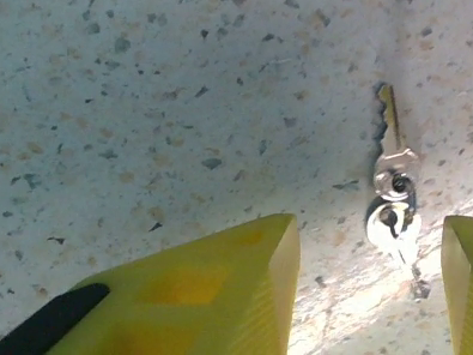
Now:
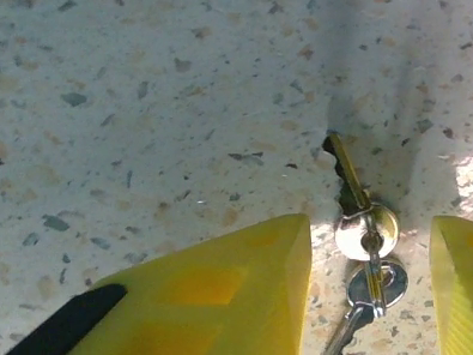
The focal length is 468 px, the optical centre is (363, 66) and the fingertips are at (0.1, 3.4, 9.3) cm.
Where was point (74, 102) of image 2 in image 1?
[212, 165]
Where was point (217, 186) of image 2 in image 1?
[326, 214]
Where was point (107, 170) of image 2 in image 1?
[241, 216]
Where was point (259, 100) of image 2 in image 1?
[350, 138]
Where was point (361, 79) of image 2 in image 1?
[421, 109]
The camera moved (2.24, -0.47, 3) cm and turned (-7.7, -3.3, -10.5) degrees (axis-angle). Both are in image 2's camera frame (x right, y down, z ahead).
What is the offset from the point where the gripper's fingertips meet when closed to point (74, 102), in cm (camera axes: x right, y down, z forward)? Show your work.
Same point in image 1: (212, 165)
Lens distortion: small
With the camera's turn undone = (212, 165) rotated by (7.7, 3.3, 10.5) degrees = (234, 74)
Shift in x = 234 - 74 = 160 px
Pixels from centre = 234 - 363 = -129 px
Depth = (focal length * move right - pixels from centre * move ahead) / shift = (468 * 2.24 - (-129) * 3) / 160 = (1048.32 - (-387)) / 160 = 1435.32 / 160 = 9.0 cm
Right of the camera = (x - centre x) * depth / focal length = (74 - 363) * 9.0 / 468 = -5.6 cm
Down from the camera = (y - centre y) * depth / focal length = (102 - 66) * 9.0 / 468 = 0.7 cm
Offset = (right, down, depth) - fingertips = (-5.6, 0.7, 9.0) - (0.1, 3.4, 9.3) = (-5.7, -2.7, -0.3) cm
If I closed now, would that point be between the fingertips? no
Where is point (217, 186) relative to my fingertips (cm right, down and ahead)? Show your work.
Same point in image 1: (326, 214)
Lens distortion: small
With the camera's turn undone = (326, 214) rotated by (7.7, 3.3, 10.5) degrees = (334, 141)
Shift in x = 334 - 217 = 117 px
Pixels from centre = 334 - 363 = -29 px
Depth = (focal length * move right - pixels from centre * move ahead) / shift = (468 * 2.24 - (-29) * 3) / 117 = (1048.32 - (-87)) / 117 = 1135.32 / 117 = 9.7 cm
Right of the camera = (x - centre x) * depth / focal length = (217 - 363) * 9.7 / 468 = -3.0 cm
Down from the camera = (y - centre y) * depth / focal length = (186 - 66) * 9.7 / 468 = 2.5 cm
Offset = (right, down, depth) - fingertips = (-3.0, 2.5, 9.7) - (0.1, 3.4, 9.3) = (-3.1, -0.9, 0.4) cm
If I closed now, would that point be between the fingertips? maybe
